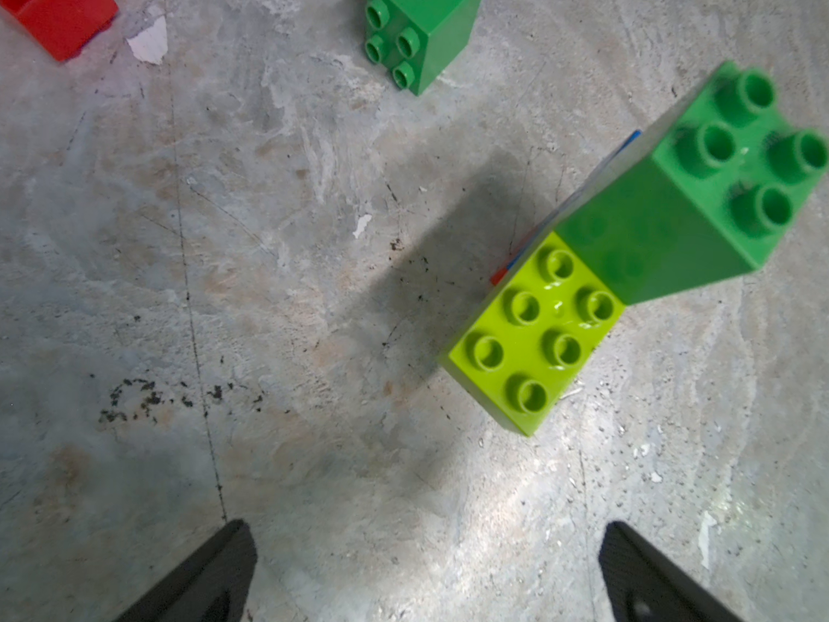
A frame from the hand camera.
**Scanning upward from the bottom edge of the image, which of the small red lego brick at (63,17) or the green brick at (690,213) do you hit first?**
the green brick

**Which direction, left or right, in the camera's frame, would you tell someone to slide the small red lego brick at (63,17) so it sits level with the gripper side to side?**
right

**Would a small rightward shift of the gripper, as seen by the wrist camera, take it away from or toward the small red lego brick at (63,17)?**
away from

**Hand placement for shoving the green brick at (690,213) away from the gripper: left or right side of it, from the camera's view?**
left

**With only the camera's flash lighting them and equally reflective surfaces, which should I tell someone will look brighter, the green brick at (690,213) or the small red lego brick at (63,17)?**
the green brick

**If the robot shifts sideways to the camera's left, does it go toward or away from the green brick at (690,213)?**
away from

